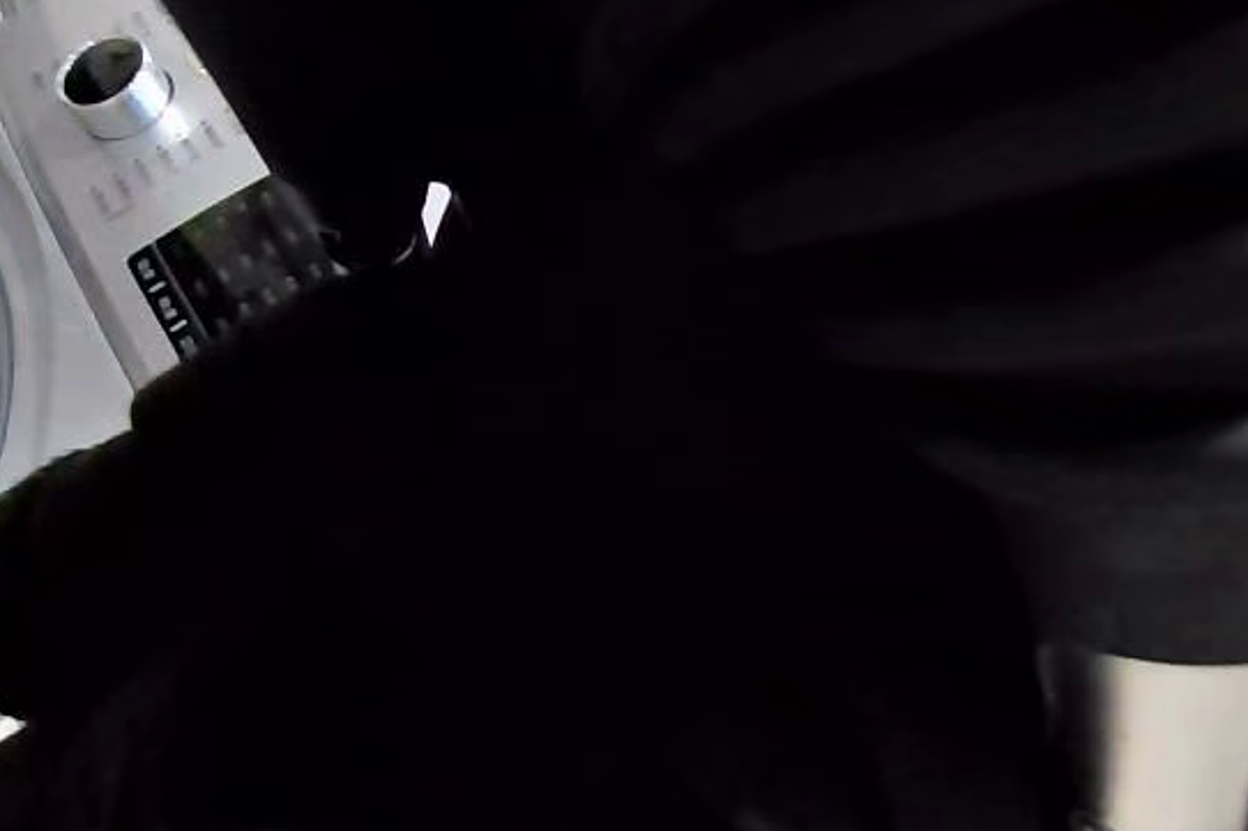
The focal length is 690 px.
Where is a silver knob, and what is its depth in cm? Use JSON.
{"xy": [109, 81], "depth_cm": 31.8}
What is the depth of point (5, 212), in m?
0.320
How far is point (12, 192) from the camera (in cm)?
32.1
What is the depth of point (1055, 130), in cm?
5.2
